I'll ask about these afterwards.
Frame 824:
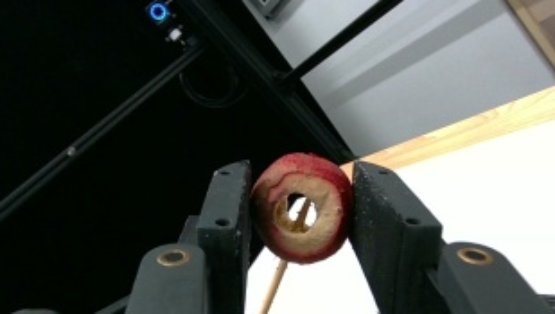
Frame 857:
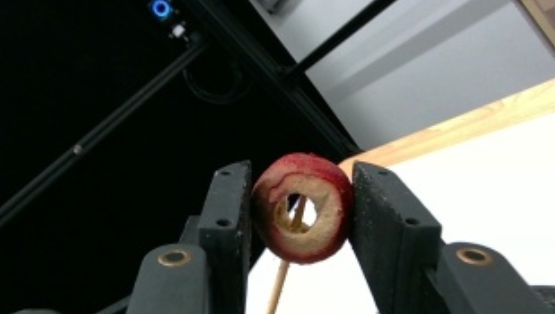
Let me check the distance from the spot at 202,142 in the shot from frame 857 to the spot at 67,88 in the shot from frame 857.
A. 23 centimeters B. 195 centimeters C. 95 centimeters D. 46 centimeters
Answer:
D. 46 centimeters
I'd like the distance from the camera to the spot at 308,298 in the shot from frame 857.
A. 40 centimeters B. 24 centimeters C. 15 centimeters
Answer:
A. 40 centimeters
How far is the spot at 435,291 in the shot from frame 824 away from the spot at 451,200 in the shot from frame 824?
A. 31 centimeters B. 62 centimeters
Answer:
A. 31 centimeters
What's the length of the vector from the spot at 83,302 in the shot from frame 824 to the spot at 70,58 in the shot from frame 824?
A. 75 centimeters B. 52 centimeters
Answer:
A. 75 centimeters
